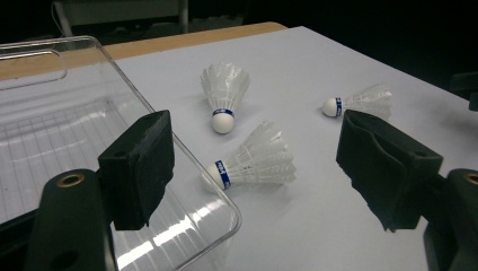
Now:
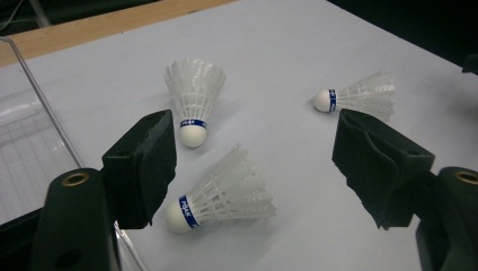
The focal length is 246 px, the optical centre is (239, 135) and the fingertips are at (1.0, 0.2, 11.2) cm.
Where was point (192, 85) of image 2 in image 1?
[224, 82]
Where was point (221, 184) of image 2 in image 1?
[251, 149]
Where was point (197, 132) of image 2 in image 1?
[228, 119]
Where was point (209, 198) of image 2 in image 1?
[240, 160]
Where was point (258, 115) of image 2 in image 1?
[276, 116]
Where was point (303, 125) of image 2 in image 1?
[314, 126]
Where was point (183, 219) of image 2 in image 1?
[218, 177]
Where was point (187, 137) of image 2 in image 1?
[219, 122]
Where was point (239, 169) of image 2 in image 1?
[266, 136]
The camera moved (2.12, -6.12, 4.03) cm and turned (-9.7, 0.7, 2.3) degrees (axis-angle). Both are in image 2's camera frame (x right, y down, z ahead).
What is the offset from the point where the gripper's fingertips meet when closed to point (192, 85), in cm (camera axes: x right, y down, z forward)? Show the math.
Same point in image 1: (224, 82)
Lens distortion: small
With the camera's turn undone = (224, 82) rotated by (9.7, -0.7, -2.3) degrees = (217, 37)
Disparity in y = 37 − 85 = -48 px
Pixels from centre = 37 − 135 = -98 px
Depth = (focal length × move down − pixels from centre × move ahead) ÷ disparity = (246 × (-6.12) − (-98) × 4.03) ÷ (-48) = (-1505.52 − (-394.94)) ÷ (-48) = -1110.58 ÷ (-48) = 23.1 cm
Right of the camera = (x − centre x) × depth ÷ focal length = (192 − 239) × 23.1 ÷ 246 = -4.4 cm
Down from the camera = (y − centre y) × depth ÷ focal length = (85 − 135) × 23.1 ÷ 246 = -4.7 cm
From the fingertips = (right, down, depth) − fingertips = (-4.4, -4.7, 23.1) − (1.0, 0.2, 11.2) = (-5.4, -4.9, 11.9) cm
Between the fingers? no
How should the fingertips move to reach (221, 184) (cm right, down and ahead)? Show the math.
Same point in image 1: (251, 149)
Lens distortion: small
With the camera's turn undone = (251, 149) rotated by (9.7, -0.7, -2.3) degrees = (248, 107)
Disparity in y = 107 − 184 = -77 px
Pixels from centre = 107 − 135 = -28 px
Depth = (focal length × move down − pixels from centre × move ahead) ÷ disparity = (246 × (-6.12) − (-28) × 4.03) ÷ (-77) = (-1505.52 − (-112.84)) ÷ (-77) = -1392.68 ÷ (-77) = 18.1 cm
Right of the camera = (x − centre x) × depth ÷ focal length = (221 − 239) × 18.1 ÷ 246 = -1.3 cm
Down from the camera = (y − centre y) × depth ÷ focal length = (184 − 135) × 18.1 ÷ 246 = 3.6 cm
From the fingertips = (right, down, depth) − fingertips = (-1.3, 3.6, 18.1) − (1.0, 0.2, 11.2) = (-2.3, 3.4, 6.9) cm
Between the fingers? no
